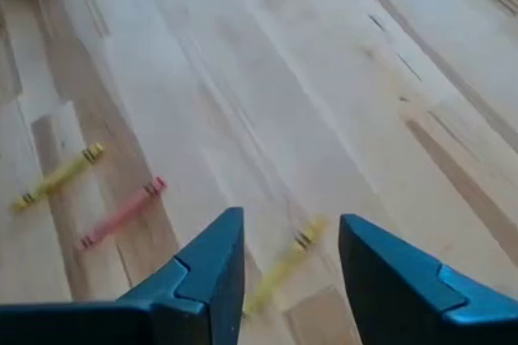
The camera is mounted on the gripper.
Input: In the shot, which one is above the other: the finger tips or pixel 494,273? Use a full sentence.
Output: In the shot, the finger tips are above pixel 494,273.
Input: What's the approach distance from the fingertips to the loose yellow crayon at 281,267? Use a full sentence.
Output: Moving straight along its axis, the tool tip reaches the level of the loose yellow crayon at 281,267 after 0.126 m.
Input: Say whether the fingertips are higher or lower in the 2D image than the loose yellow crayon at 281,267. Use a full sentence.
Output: In the 2D image, the fingertips appear higher than the loose yellow crayon at 281,267.
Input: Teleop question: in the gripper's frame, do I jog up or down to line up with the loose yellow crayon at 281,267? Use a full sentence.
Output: In the end effector's frame, pointing straight at the loose yellow crayon at 281,267 requires the gripper to move down.
